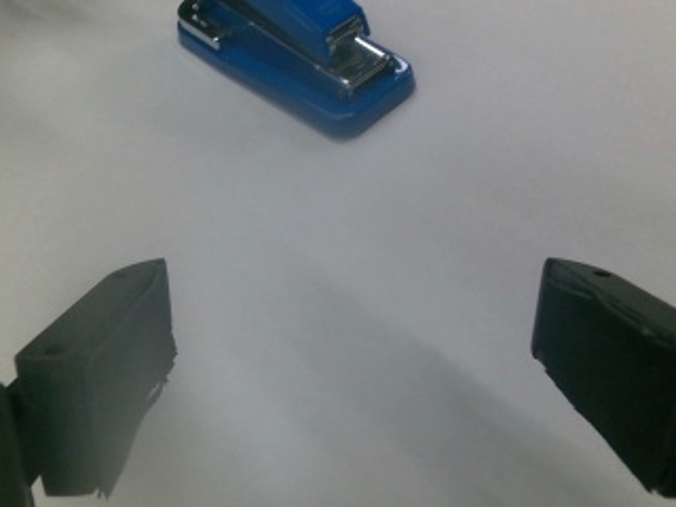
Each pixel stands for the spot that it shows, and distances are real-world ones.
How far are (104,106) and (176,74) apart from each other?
3.9cm

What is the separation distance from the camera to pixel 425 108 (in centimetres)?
20.0

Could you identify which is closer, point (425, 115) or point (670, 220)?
point (670, 220)

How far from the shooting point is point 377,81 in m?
0.19

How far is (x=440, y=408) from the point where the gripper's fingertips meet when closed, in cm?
5.2

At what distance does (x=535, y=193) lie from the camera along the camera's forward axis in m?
0.17

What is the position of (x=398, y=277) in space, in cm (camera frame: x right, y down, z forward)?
(2.0, 0.8, 15.8)

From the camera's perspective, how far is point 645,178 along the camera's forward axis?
0.17 m

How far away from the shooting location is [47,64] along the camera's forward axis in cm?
24.8

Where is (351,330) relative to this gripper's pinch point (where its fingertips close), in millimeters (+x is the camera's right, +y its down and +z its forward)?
(2, 19, 37)

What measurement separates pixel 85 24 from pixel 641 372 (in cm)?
31.9

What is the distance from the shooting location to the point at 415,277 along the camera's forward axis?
0.518 ft

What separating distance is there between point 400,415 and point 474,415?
0.02 metres

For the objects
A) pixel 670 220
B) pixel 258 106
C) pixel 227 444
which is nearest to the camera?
pixel 227 444

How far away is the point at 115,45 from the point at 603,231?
25.8cm

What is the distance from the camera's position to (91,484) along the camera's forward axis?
0.07 metres

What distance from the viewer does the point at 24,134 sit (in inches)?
8.57

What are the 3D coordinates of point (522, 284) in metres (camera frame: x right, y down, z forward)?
(0.060, 0.010, 0.154)

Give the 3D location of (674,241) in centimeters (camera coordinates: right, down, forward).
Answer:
(11.1, -0.4, 15.7)

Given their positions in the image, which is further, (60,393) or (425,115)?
(425,115)

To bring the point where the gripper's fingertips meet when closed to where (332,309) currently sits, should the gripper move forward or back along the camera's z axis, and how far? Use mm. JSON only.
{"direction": "forward", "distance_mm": 41}

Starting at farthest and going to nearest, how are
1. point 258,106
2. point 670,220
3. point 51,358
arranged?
point 258,106
point 670,220
point 51,358

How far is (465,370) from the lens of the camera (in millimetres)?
140

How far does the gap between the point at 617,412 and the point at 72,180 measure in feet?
0.69

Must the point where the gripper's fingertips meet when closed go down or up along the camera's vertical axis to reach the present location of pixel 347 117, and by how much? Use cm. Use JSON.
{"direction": "up", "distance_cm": 6.2}

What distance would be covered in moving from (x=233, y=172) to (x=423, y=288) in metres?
0.09

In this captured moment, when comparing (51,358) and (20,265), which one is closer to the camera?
(51,358)
